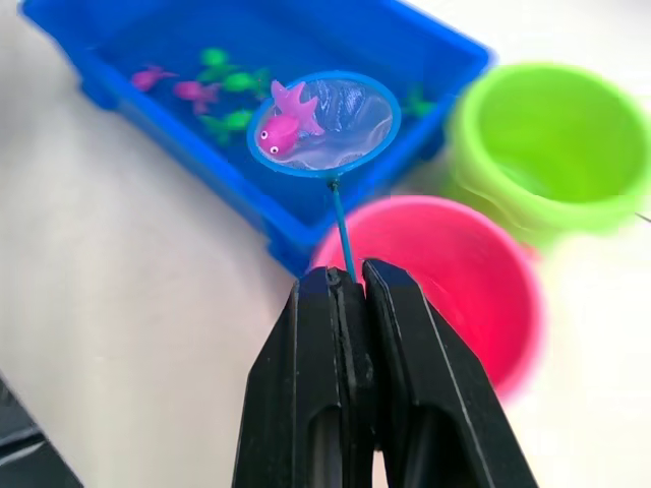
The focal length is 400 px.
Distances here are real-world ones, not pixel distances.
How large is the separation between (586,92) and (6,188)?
43.8 cm

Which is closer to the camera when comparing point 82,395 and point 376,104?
point 376,104

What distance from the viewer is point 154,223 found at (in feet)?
1.025

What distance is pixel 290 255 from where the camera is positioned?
0.252 m

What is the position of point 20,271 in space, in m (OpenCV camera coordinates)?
(-0.230, 0.023, 0.296)

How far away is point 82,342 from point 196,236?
0.107 meters

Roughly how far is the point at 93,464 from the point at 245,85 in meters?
0.289

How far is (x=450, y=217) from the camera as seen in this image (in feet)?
0.684

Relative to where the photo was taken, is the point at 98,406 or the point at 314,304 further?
the point at 98,406

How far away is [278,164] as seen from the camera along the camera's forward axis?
0.196 m

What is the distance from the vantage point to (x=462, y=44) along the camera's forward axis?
0.279 metres

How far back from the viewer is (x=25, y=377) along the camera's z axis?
26.6 cm

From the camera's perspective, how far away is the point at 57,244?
306mm

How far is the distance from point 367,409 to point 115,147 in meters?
0.352

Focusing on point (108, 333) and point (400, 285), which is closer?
point (400, 285)

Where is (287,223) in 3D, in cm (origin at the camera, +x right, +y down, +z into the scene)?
(-2.2, -1.0, 22.3)

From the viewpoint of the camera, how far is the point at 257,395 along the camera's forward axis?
0.059m
